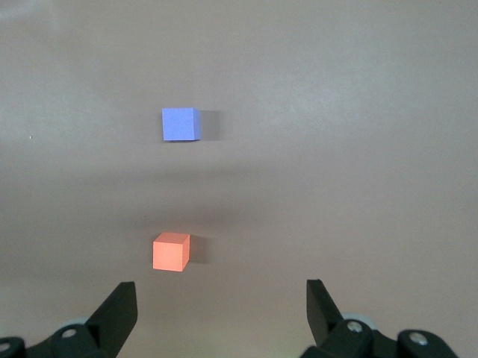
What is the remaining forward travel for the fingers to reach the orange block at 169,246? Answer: 0.413 metres
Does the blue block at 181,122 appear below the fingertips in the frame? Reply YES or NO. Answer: NO
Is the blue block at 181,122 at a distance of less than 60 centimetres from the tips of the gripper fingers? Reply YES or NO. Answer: YES
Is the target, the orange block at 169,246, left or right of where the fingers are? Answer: Left
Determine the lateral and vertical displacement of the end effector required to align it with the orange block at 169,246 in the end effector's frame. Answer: 0.129 metres left; 0.124 metres down
